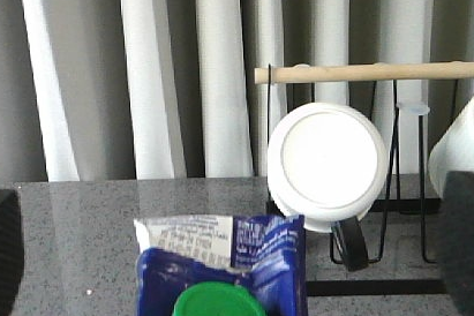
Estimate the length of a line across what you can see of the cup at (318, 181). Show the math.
Real size ~ 7.7 cm
Opposite edges: (268, 171), (377, 194)
Apparent size = sqrt((377 - 268)**2 + (194 - 171)**2) = 111 px
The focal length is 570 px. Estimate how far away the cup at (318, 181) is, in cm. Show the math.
Distance from the camera = focal length * real size / apparent size = 570 * 7.7 / 111 = 39.5 cm
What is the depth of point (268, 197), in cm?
61.3
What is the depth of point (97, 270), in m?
0.508
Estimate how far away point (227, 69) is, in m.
0.613
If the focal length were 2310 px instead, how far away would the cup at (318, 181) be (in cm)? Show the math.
Distance from the camera = focal length * real size / apparent size = 2310 * 7.7 / 111 = 160.2 cm
